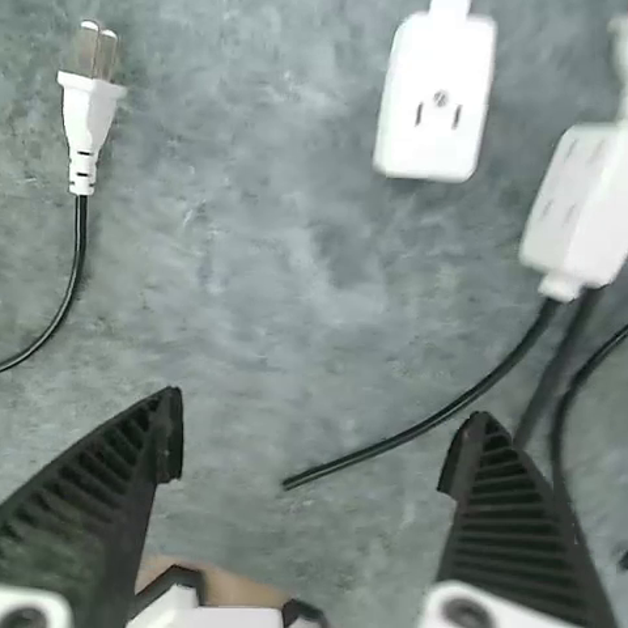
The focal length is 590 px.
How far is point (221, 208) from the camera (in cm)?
21.2
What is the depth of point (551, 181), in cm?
20.2
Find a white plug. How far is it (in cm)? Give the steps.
Position in the image: (441, 72)
Edges: (386, 81), (488, 99)
Size in pixels = √((488 - 386)² + (99 - 81)²) = 104 px
Actual size ≈ 3.2 cm
Distance from the camera = focal length · actual size / size in pixels = 590 · 3.2 / 104 = 18.2 cm
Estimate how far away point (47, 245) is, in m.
0.216
